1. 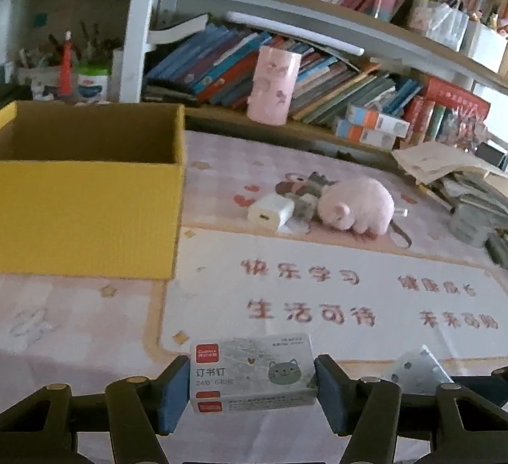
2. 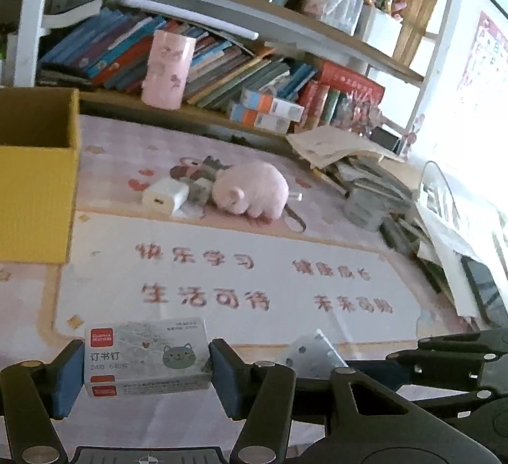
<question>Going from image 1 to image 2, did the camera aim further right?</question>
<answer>Yes.</answer>
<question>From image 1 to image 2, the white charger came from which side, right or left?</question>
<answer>Right.</answer>
